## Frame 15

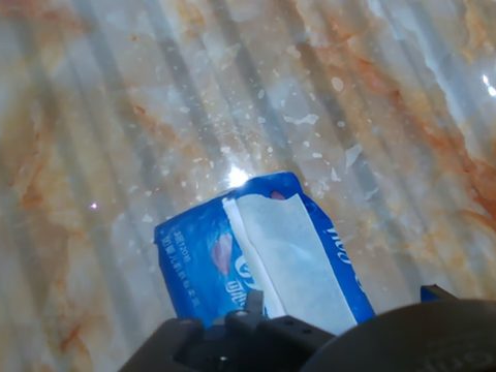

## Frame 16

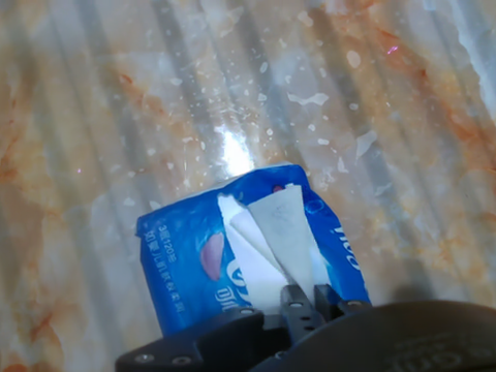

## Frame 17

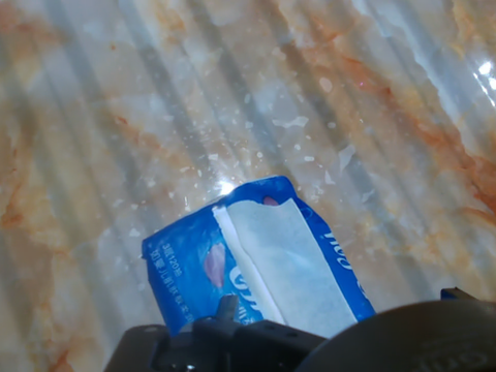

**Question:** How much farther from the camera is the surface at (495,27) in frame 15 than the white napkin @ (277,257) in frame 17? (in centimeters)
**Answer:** 10.9 cm

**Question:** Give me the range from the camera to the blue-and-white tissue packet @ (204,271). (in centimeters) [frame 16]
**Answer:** about 21.9 cm

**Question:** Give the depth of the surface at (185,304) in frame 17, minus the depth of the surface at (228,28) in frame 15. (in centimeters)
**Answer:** -10.4 cm

